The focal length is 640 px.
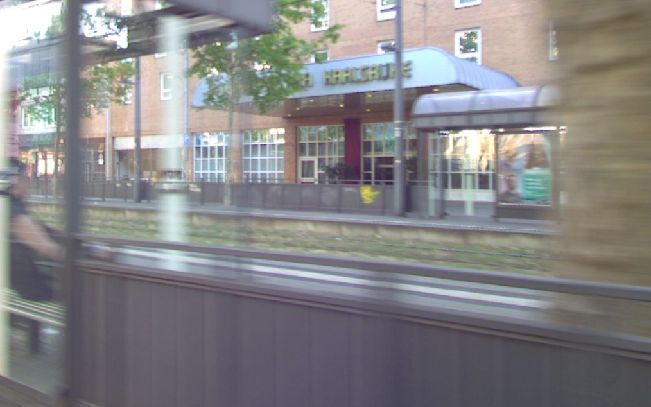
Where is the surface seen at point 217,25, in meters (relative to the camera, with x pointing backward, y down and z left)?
(-4.93, -1.36, 0.85)

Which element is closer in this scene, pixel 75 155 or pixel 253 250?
pixel 75 155

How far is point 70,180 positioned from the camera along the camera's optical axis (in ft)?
10.0

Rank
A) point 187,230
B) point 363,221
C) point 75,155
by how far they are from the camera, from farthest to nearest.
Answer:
point 187,230
point 363,221
point 75,155

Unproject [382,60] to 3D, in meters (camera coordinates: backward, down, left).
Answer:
(-23.69, -5.07, -2.04)

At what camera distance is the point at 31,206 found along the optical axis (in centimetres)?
359

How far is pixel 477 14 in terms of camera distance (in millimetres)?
29378

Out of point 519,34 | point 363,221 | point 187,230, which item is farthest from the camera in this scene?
point 519,34

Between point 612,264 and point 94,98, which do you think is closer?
point 94,98

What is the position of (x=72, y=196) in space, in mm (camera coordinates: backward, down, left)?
(-3079, -29, 1268)

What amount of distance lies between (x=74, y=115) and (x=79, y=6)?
0.55 metres

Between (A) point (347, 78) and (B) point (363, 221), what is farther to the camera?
(A) point (347, 78)

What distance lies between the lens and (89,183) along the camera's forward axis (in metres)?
3.19

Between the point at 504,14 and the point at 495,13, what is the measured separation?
0.40 m

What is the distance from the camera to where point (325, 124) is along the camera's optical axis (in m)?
33.7

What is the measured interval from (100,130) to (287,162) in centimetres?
3181

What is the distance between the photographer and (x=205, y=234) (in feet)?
51.4

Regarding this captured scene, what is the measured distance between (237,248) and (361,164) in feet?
66.3

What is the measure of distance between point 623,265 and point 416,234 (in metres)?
4.33

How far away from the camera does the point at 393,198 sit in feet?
60.7

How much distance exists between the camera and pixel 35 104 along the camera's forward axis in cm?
2656

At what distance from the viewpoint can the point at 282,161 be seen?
35.3 m

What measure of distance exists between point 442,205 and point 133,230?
8.21 m
